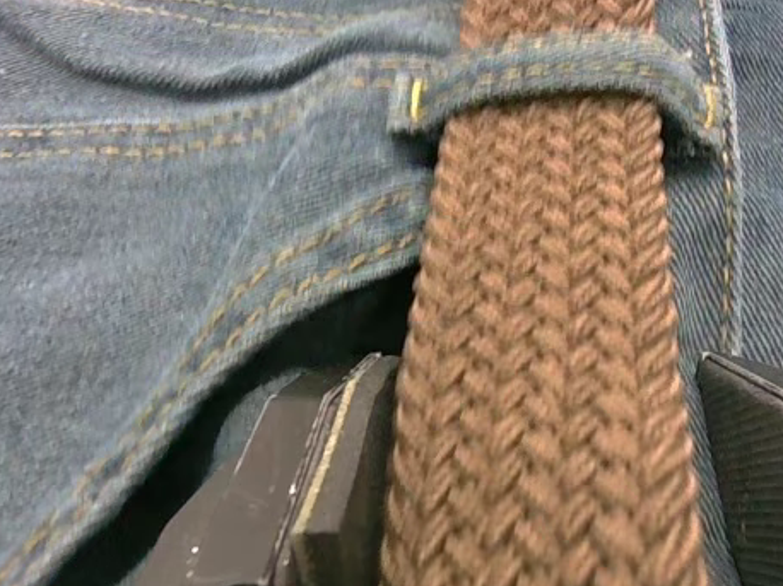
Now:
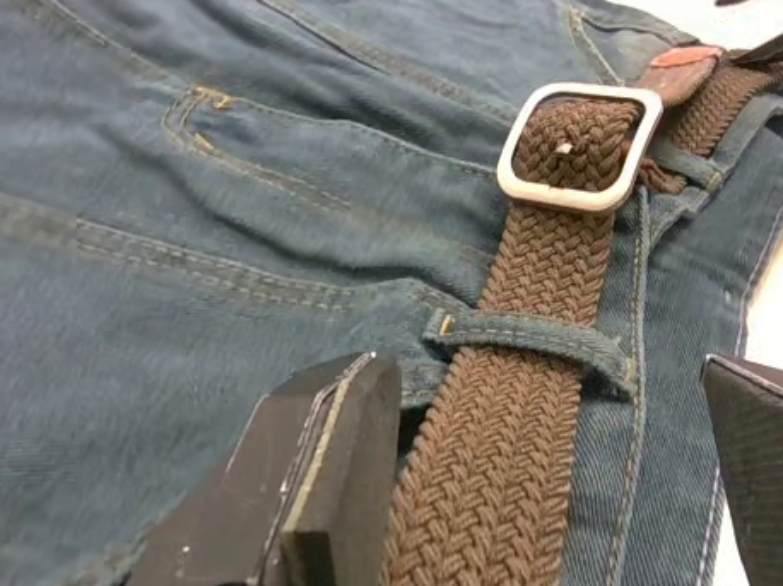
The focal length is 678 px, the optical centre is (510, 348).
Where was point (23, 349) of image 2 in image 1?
out of view
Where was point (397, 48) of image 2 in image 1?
out of view
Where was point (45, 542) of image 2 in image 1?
out of view
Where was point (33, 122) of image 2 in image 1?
out of view
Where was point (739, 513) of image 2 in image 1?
on the gripper
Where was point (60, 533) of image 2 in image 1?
out of view
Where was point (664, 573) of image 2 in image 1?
out of view
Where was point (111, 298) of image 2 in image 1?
out of view
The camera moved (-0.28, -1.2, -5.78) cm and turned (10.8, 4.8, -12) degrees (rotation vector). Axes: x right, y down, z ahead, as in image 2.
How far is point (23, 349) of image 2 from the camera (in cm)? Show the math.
Same point in image 1: out of view, so can't triangulate
Estimated depth ≈ 16.2 cm
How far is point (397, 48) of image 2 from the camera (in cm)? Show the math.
Same point in image 1: out of view, so can't triangulate
Estimated depth ≈ 29.3 cm
